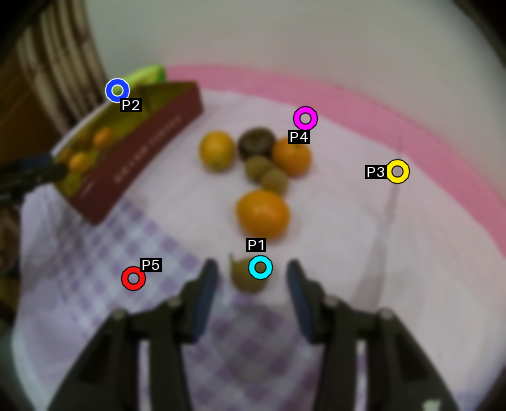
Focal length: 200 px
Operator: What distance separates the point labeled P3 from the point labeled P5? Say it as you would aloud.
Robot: Twelve inches.
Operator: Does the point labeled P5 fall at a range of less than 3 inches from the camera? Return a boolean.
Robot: False
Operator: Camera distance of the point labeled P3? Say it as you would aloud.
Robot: Seven inches.
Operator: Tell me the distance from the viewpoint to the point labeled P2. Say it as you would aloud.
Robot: Eleven inches.
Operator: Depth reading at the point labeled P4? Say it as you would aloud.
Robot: Ten inches.
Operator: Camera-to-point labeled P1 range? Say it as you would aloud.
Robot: Five inches.
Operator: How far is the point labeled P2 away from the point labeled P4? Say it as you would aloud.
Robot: Fifteen inches.
